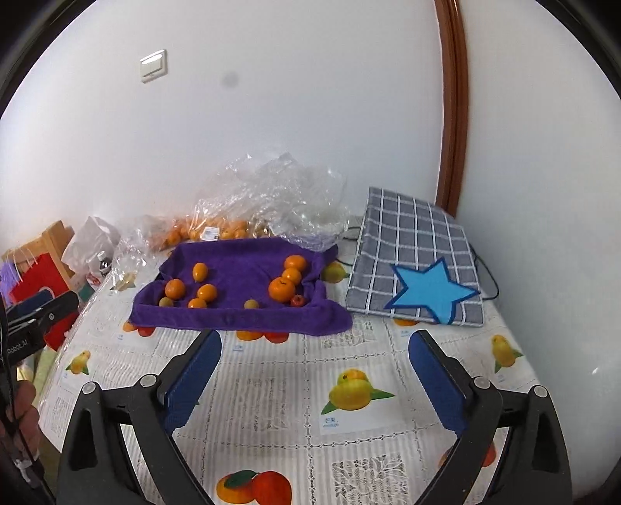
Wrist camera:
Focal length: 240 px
[request] camera distance: the tablecloth seen at (349, 389) less than the blue star seen at (419, 276)? (yes/no)
[reply] yes
[request] How far is the small red fruit seen at (297, 299) to the blue star seen at (419, 276) in metres?
[reply] around 0.219 m
[request] I'd like to know which is nearer the camera: the purple towel seen at (241, 268) or the small red fruit seen at (297, 299).
[reply] the small red fruit
[request] Work out how far the spot at pixel (212, 301) is from the camera's viewpoint. Answer in metres.
[reply] around 0.389 m
[request] Does the spot at pixel (281, 384) sit beyond the 0.2 m mark from the camera? (yes/no)
[reply] yes
[request] Which has the lower depth value, the spot at pixel (394, 299) or the spot at pixel (294, 220)?
[reply] the spot at pixel (394, 299)
[request] What is the distance between the camera and the spot at pixel (497, 291) in metres?
[reply] around 0.406 m
